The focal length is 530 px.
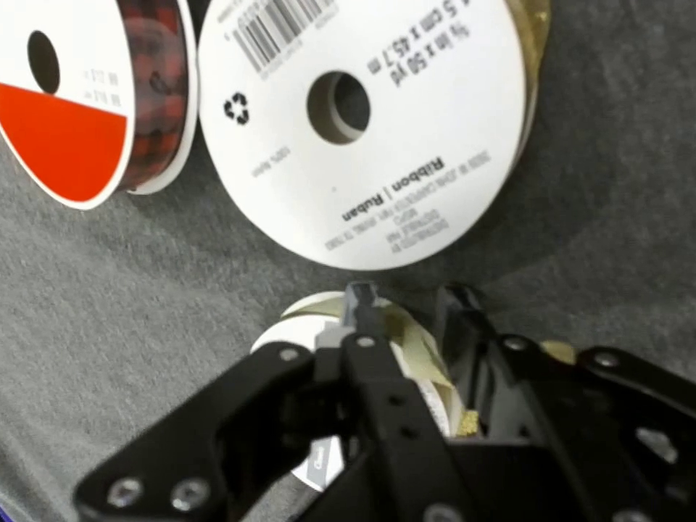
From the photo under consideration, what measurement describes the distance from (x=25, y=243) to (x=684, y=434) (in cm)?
27.7

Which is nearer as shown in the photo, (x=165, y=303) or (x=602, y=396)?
(x=602, y=396)

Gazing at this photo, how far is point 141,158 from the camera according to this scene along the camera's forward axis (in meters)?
0.16

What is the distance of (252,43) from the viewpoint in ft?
0.47

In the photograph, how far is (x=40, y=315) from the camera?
0.28 metres

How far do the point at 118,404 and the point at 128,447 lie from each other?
21.7 centimetres

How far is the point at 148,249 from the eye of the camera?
0.739 feet

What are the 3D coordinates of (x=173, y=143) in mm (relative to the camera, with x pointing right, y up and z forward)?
(-56, 38, 168)

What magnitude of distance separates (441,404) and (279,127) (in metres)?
0.10

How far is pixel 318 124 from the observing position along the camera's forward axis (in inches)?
5.95

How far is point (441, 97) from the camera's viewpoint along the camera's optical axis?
0.13 meters

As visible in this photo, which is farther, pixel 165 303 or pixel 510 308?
pixel 165 303

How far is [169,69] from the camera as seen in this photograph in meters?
0.15

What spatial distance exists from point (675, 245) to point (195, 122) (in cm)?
14.1

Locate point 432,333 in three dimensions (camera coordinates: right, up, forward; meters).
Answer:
(0.029, -0.025, 0.183)

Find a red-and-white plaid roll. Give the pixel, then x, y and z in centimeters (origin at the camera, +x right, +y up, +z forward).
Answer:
(76, 137), at (-8.6, 3.9, 16.4)

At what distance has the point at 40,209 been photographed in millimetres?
244

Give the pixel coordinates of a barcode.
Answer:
(281, 31)

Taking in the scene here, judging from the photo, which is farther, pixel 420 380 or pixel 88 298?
pixel 88 298
